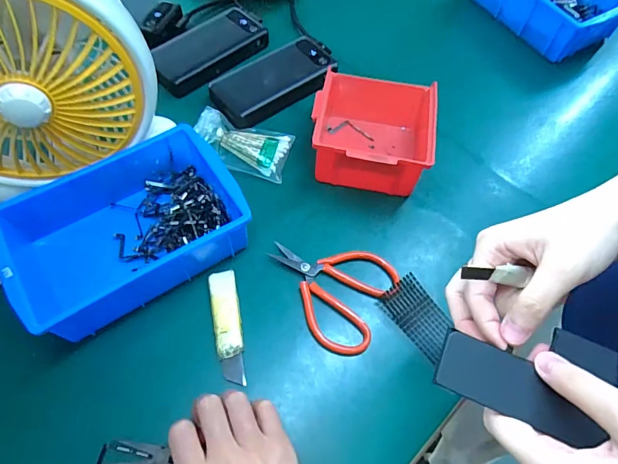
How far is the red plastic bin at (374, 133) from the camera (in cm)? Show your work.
Opposite edges: (312, 132), (436, 132)
True size parallel to the image plane ≈ 13.7 cm
Apparent size = 436 - 312 = 124 px
Focal length ≈ 420 px
Depth = focal length * true size / apparent size = 420 * 13.7 / 124 = 46.4 cm
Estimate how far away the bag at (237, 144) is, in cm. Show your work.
Opposite edges: (193, 127), (286, 160)
True size parallel to the image plane ≈ 11.1 cm
Apparent size = sqrt((286 - 193)^2 + (160 - 127)^2) = 99 px
Depth = focal length * true size / apparent size = 420 * 11.1 / 99 = 47.1 cm
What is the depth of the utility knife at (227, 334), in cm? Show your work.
Opposite edges: (221, 271), (234, 383)
True size parallel to the image plane ≈ 10.3 cm
Apparent size = sqrt((234 - 221)^2 + (383 - 271)^2) = 113 px
Depth = focal length * true size / apparent size = 420 * 10.3 / 113 = 38.3 cm
